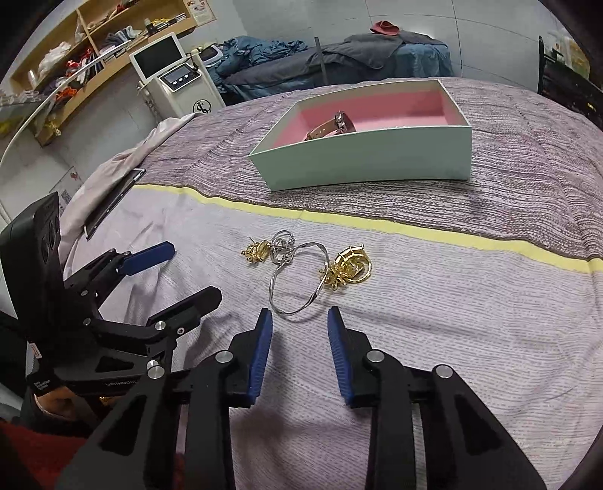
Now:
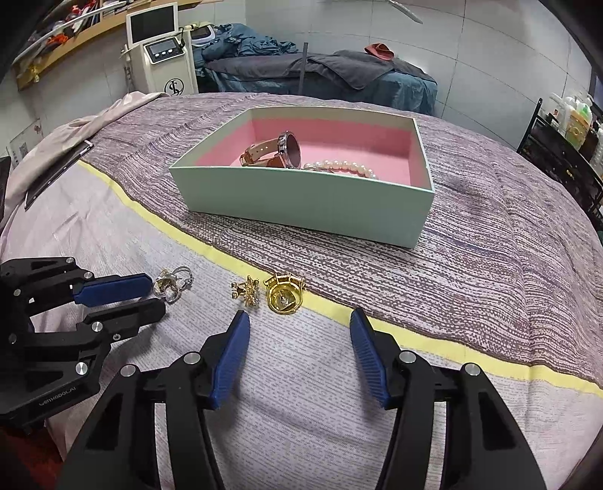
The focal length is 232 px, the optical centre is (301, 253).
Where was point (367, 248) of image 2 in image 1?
[433, 185]
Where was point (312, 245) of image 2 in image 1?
[390, 191]
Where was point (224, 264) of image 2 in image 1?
[320, 219]
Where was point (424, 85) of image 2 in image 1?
[436, 50]
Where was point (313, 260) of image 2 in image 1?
[395, 201]
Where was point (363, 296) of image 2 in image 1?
[441, 218]
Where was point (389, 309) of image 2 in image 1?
[464, 224]
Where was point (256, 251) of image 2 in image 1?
[345, 204]
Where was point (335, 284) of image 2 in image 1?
[417, 214]
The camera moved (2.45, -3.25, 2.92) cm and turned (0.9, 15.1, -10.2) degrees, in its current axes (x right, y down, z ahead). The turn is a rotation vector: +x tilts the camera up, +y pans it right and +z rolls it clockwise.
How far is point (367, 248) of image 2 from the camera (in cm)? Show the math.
Same point in image 1: (433, 185)
Lens distortion: too large to triangulate
Depth ~ 15.2 cm
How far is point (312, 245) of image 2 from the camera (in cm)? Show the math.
Same point in image 1: (390, 191)
Lens distortion: too large to triangulate
Depth ~ 15.7 cm
